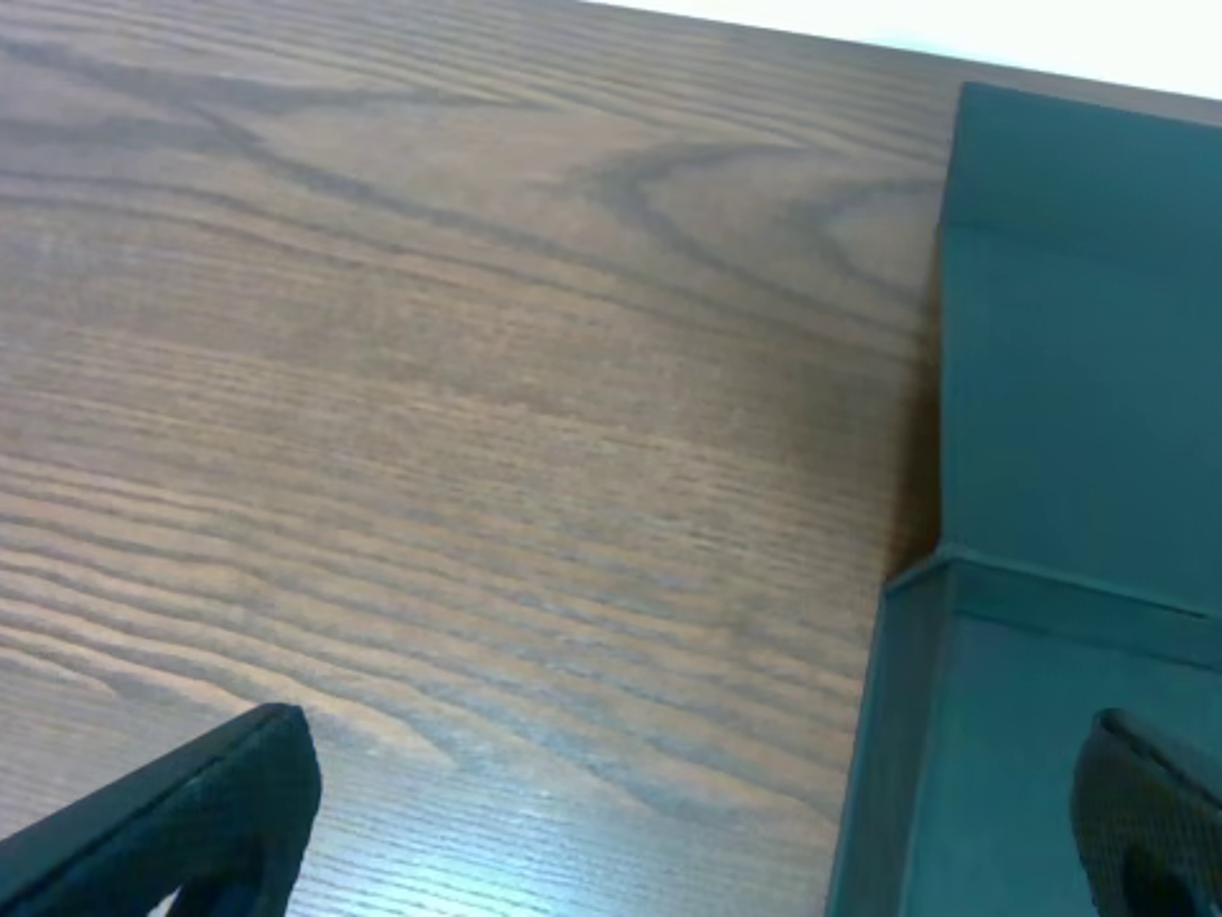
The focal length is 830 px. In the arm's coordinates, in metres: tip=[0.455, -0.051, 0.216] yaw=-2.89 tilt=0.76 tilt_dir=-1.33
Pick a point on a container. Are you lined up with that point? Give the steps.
Container: pixel (1192, 383)
Going straight down, the gripper lands at: (677, 727)
Error right in the image ≈ 0.192 m
Error up in the image ≈ 0.123 m
Image right, in the arm's axes = (cos(yaw), sin(yaw)) = (cos(-2.89), sin(-2.89)) = (-0.969, -0.249)
Image up, in the arm's axes = (-sin(yaw), cos(yaw)) = (0.249, -0.969)
Move = error right · image right + error up · image up = 0.192 · (-0.969, -0.249) + 0.123 · (0.249, -0.969) = (-0.155, -0.167) m
Goal = tip + move = (0.455, -0.051) + (-0.155, -0.167) = (0.300, -0.218) m
Length of the move = √((-0.155)² + (-0.167)²) = 0.228 m
Lined up (within 0.02 m)? 0.228 ≥ 0.02, so no
